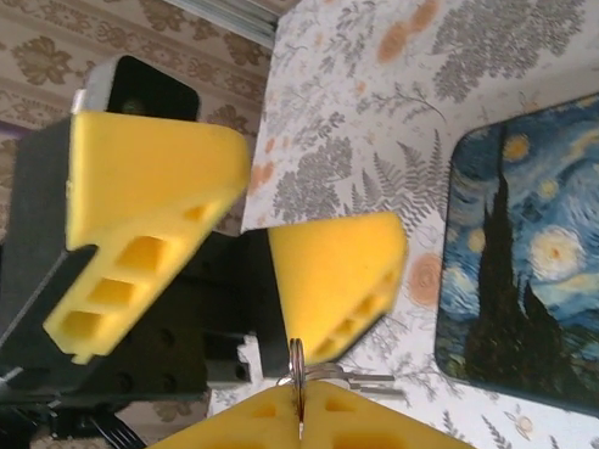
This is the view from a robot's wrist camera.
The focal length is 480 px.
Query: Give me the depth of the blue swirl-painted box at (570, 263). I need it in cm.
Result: The blue swirl-painted box at (570, 263) sits about 19.2 cm away.
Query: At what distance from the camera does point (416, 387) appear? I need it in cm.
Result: Maybe 33.9 cm.
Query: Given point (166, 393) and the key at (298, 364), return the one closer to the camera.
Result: The nearer one is the key at (298, 364).
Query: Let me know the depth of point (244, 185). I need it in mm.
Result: About 102 mm.
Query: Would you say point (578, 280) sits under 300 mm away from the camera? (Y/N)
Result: Y.
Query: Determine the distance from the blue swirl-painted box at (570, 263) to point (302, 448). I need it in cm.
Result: 16.6 cm or so.
